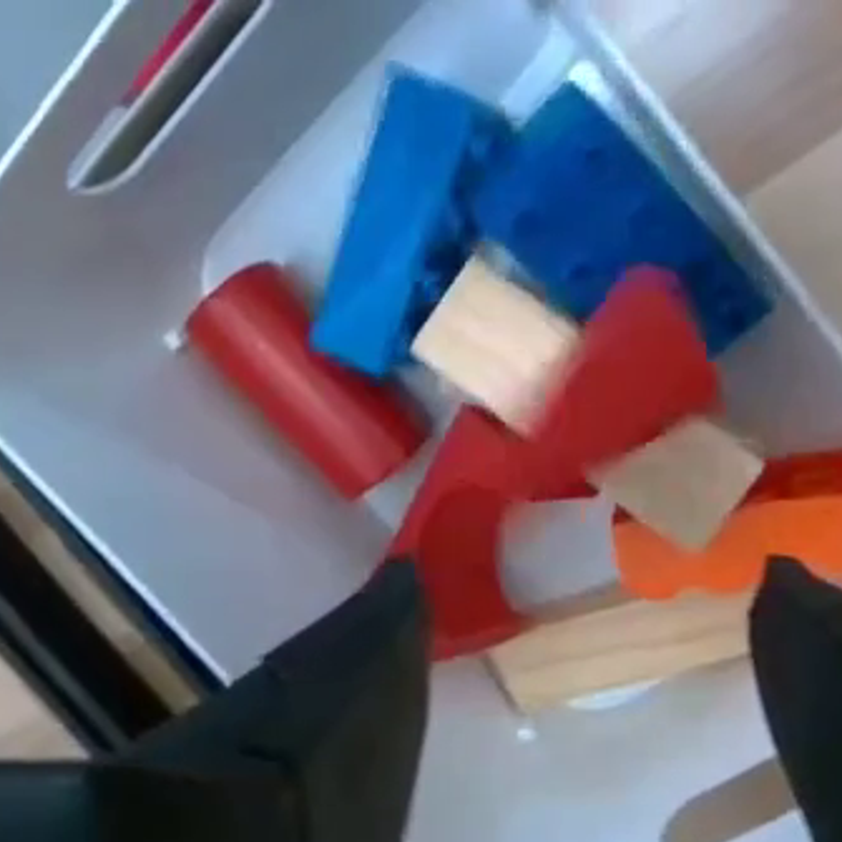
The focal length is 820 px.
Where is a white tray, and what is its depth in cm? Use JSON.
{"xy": [79, 353], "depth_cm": 17.6}
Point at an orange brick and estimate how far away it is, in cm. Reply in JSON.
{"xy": [805, 513], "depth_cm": 17.5}
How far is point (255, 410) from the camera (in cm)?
21.0
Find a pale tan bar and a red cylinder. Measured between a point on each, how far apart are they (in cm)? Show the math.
Pale tan bar: at (619, 647), depth ≈ 21.6 cm
Red cylinder: at (300, 378), depth ≈ 20.1 cm
Offset across the image ≈ 10.7 cm
Depth offset = 21.6 − 20.1 = 1.5 cm
Total distance = √(offset across the image² + depth offset²) = √(10.7² + 1.5²) = 10.8 cm
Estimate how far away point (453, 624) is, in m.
0.209
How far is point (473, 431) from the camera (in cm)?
18.6
